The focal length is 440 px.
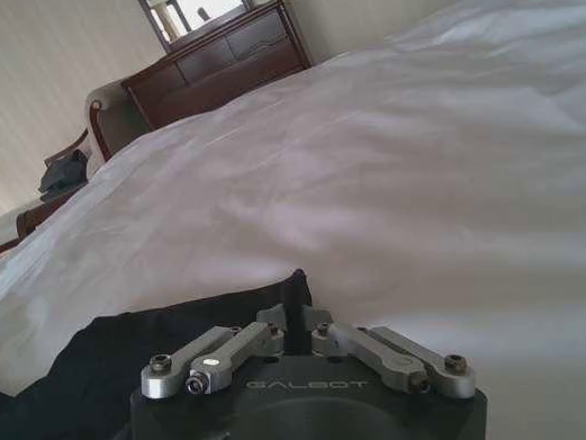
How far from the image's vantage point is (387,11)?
294.7cm

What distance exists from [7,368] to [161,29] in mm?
3079

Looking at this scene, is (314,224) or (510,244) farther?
(314,224)

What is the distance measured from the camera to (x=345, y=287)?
0.28 metres

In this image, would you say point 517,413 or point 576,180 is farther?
point 576,180

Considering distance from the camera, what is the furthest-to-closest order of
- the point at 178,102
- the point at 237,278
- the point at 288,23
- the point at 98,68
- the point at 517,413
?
1. the point at 98,68
2. the point at 178,102
3. the point at 288,23
4. the point at 237,278
5. the point at 517,413

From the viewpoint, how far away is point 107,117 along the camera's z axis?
273.0cm

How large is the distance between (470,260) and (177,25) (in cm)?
321.0

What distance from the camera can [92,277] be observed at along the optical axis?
47.6 cm

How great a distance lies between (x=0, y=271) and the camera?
757mm

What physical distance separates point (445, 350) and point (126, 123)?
10.143ft

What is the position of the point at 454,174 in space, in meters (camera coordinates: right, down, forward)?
(0.121, -0.034, 0.336)

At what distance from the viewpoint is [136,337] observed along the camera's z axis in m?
0.30

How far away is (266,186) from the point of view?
19.28 inches

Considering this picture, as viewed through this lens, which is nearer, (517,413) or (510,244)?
(517,413)

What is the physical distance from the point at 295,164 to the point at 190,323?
0.831 feet

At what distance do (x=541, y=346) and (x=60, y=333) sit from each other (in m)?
0.38

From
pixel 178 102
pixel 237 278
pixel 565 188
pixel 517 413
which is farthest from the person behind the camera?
pixel 178 102

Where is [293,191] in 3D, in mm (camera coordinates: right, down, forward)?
(0, -28, 441)

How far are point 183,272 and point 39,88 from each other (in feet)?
11.89

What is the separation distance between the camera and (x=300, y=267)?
0.32m

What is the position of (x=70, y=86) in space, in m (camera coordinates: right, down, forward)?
(-1.711, -1.030, 3.283)

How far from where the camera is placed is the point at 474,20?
0.76 metres
